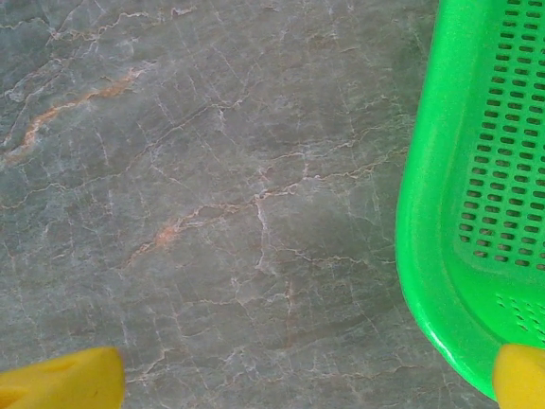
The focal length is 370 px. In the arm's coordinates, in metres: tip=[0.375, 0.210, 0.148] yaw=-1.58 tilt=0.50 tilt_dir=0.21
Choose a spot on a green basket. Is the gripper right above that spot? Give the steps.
Green basket: pixel (501, 210)
Going straight down, the gripper lands at: (333, 289)
Error right in the picture ≈ 0.097 m
Error up in the picture ≈ 0.046 m
Picture right, in the arm's axes = (cos(yaw), sin(yaw)) = (cos(-1.58), sin(-1.58)) = (-0.009, -1.000)
Picture up, in the arm's axes = (-sin(yaw), cos(yaw)) = (1.000, -0.009)
Move = error right × picture right + error up × picture up = 0.097 × (-0.009, -1.000) + 0.046 × (1.000, -0.009) = (0.045, -0.097) m
Goal = tip + move = (0.375, 0.210) + (0.045, -0.097) = (0.420, 0.113) m
Distance to move = √(0.045² + (-0.097)²) = 0.107 m
Lined up (within 0.02 m)? 0.107 ≥ 0.02, so no
